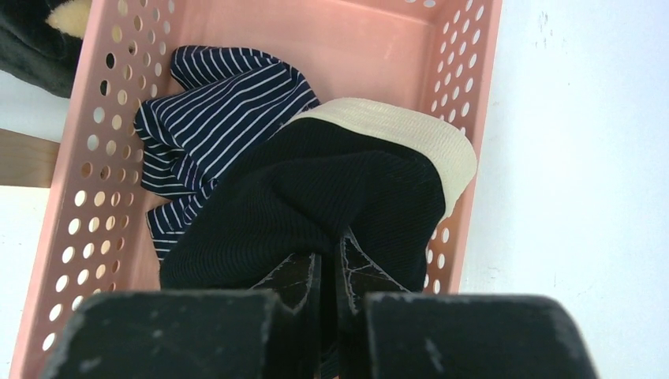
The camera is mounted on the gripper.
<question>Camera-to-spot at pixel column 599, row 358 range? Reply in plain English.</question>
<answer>Along the camera's viewing axis, the spot at pixel column 599, row 358 is 0.276 m out.</answer>
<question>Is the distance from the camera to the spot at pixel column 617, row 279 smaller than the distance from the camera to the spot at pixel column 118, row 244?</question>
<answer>No.</answer>
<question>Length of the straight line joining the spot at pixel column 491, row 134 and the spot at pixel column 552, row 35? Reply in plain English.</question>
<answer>The real-world distance between the spot at pixel column 491, row 134 and the spot at pixel column 552, row 35 is approximately 0.103 m.</answer>
